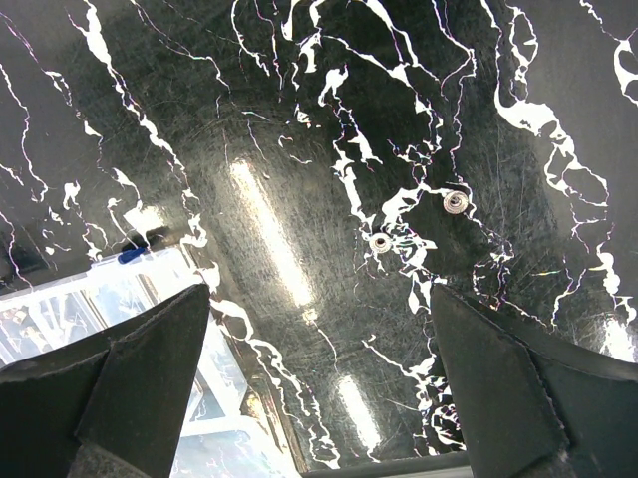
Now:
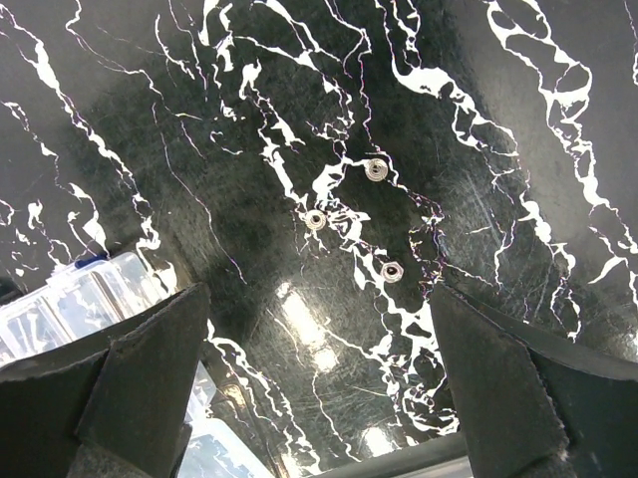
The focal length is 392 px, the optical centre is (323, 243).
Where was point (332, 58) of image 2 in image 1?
[430, 76]
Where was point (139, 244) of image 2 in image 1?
[183, 240]
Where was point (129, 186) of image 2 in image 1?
[179, 180]
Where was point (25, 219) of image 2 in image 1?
[60, 198]
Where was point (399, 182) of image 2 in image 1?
[475, 216]
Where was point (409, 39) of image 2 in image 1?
[520, 68]
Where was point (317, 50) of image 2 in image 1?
[415, 65]
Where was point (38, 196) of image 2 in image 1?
[76, 177]
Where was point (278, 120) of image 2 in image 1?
[357, 135]
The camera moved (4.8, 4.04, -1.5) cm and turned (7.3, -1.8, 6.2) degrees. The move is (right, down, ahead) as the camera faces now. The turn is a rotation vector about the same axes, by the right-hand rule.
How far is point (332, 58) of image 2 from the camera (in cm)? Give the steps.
Same point in image 1: (430, 76)
Lens distortion: small
With the camera's turn undone = (430, 76) rotated by (-7.3, 1.8, -6.2) degrees = (423, 120)
Disparity in x = 423 − 332 = 91 px
Pixels from centre = 423 − 323 = 100 px
Depth = (focal length × move right − pixels from centre × move ahead) ÷ disparity = (392 × 4.8 − 100 × (-1.5)) ÷ 91 = (1881.6 − (-150)) ÷ 91 = 2031.6 ÷ 91 = 22.3 cm
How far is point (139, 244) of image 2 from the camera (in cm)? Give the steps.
Same point in image 1: (183, 240)
Lens distortion: small
With the camera's turn undone = (183, 240) rotated by (-7.3, 1.8, -6.2) degrees = (199, 304)
Disparity in x = 199 − 139 = 60 px
Pixels from centre = 199 − 323 = -124 px
Depth = (focal length × move right − pixels from centre × move ahead) ÷ disparity = (392 × 4.8 − (-124) × (-1.5)) ÷ 60 = (1881.6 − 186) ÷ 60 = 1695.6 ÷ 60 = 28.3 cm
